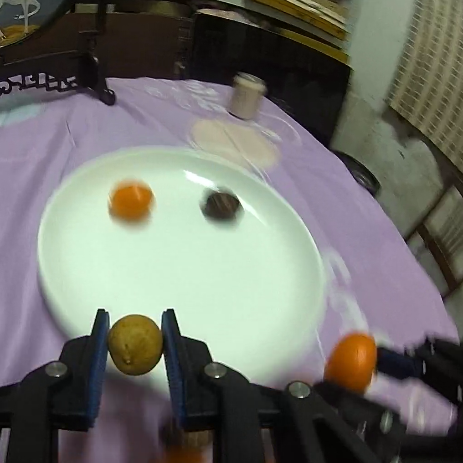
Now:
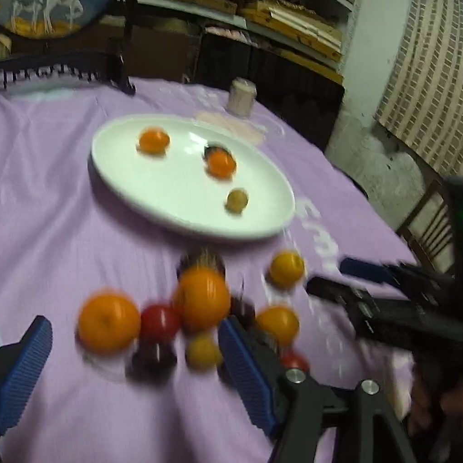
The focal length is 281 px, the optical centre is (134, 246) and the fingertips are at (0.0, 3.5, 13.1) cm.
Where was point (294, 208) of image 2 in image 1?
[322, 286]
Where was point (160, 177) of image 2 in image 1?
[141, 262]
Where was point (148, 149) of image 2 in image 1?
[126, 212]
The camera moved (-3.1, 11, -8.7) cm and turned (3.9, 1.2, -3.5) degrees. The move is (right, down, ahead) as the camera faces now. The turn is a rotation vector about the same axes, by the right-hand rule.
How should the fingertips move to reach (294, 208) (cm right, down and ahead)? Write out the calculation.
Same point in image 1: (322, 286)
Lens distortion: too large to triangulate
Depth ≈ 28.6 cm
Right of the camera ≈ 18.6 cm
Down from the camera ≈ -4.4 cm
From the fingertips = (right, down, depth) − fingertips = (18.6, -4.4, 28.6) − (0.0, 3.5, 13.1) = (18.6, -7.9, 15.5) cm
Between the fingers? no
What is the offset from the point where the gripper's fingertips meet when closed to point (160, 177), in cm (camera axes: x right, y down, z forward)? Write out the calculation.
Same point in image 1: (141, 262)
Lens distortion: small
Corrected for the turn = (141, 262) rotated by (-3.9, -1.2, 3.5) degrees = (134, 281)
Parallax in y = 281 − 177 = 104 px
Pixels from centre = 281 − 246 = 35 px
Depth = (focal length × move down − pixels from centre × move ahead) ÷ parallax = (281 × 11 − 35 × (-8.7)) ÷ 104 = (3091 − (-304.5)) ÷ 104 = 3395.5 ÷ 104 = 32.6 cm
Right of the camera = (x − centre x) × depth ÷ focal length = (160 − 134) × 32.6 ÷ 281 = 3.0 cm
Down from the camera = (y − centre y) × depth ÷ focal length = (177 − 246) × 32.6 ÷ 281 = -8.0 cm
From the fingertips = (right, down, depth) − fingertips = (3.0, -8.0, 32.6) − (0.0, 3.5, 13.1) = (3.0, -11.5, 19.5) cm
Between the fingers? no
